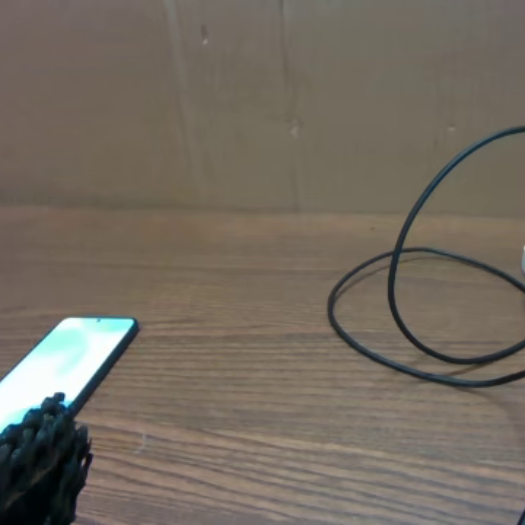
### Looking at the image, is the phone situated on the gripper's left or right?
Left

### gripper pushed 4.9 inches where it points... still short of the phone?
Yep

